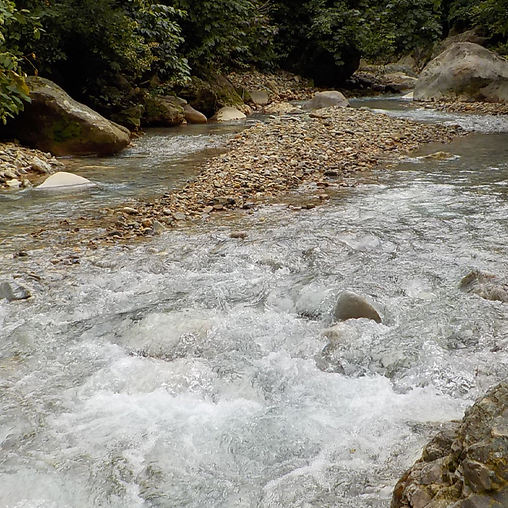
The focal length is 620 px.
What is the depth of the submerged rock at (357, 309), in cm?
387.7
